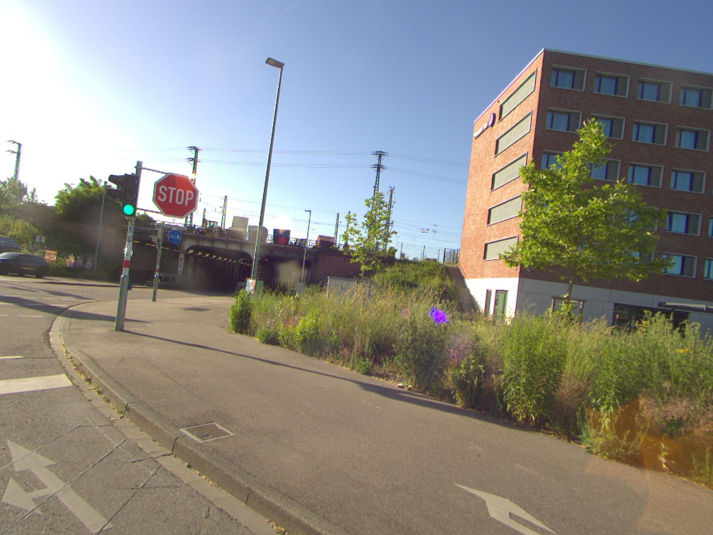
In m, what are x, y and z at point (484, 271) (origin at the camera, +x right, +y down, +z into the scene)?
(11.24, 0.39, 39.12)

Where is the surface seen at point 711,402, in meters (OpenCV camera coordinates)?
(4.40, 1.62, 5.57)

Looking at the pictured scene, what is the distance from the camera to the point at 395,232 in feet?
64.9

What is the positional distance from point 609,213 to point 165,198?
9994mm

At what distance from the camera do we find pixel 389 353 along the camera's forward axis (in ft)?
26.0

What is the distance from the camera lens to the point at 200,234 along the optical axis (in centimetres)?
4628

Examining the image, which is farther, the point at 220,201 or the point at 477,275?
the point at 477,275

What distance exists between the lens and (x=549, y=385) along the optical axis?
4983mm

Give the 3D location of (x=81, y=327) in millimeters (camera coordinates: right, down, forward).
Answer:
(-5772, 1216, 9000)

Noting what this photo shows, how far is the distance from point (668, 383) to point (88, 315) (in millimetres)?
12286

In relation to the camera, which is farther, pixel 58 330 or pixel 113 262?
pixel 113 262

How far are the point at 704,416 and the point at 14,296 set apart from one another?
57.0ft

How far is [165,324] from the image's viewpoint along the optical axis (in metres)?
10.5

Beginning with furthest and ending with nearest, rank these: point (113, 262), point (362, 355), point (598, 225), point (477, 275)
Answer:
point (113, 262), point (477, 275), point (598, 225), point (362, 355)

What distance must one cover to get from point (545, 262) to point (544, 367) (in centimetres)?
795

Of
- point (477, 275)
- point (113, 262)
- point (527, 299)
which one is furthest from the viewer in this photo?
point (113, 262)

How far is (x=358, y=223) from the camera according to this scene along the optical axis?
63.3 ft

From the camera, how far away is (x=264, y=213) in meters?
15.4

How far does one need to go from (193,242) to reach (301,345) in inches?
1654

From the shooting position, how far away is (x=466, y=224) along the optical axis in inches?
1808

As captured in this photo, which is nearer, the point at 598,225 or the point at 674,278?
the point at 598,225

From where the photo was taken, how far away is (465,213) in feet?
154

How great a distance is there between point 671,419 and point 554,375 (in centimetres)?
154
